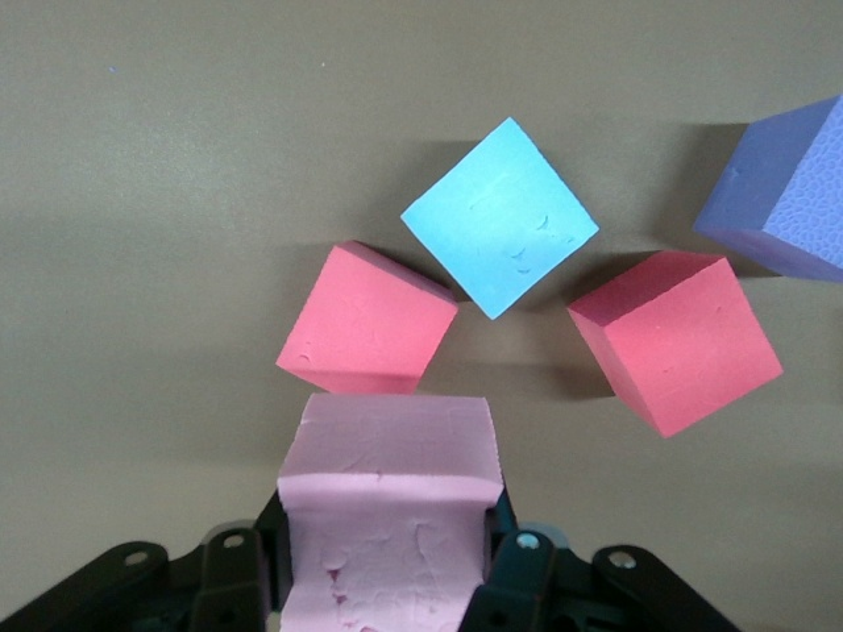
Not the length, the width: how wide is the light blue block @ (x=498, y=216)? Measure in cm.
~6.1 cm

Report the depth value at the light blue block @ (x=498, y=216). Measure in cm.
~21.3 cm

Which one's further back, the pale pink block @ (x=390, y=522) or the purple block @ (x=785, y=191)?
The purple block

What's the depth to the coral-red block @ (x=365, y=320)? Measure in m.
~0.220 m

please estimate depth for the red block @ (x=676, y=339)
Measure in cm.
~22.3 cm

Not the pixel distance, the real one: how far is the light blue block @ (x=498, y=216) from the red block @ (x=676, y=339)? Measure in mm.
~96 mm

